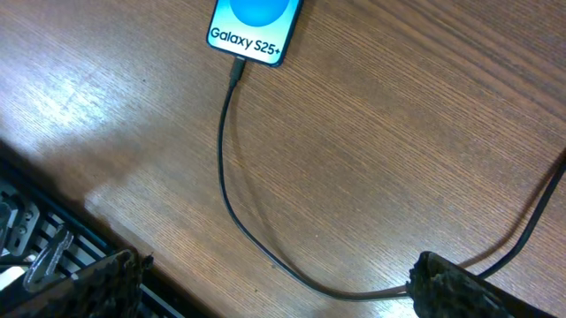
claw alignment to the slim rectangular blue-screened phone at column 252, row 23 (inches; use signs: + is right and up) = (-1.0, +2.9)
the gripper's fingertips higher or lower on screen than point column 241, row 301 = higher
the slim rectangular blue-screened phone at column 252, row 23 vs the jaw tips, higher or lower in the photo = higher
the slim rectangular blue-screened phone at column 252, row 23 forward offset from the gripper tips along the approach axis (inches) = 8.0
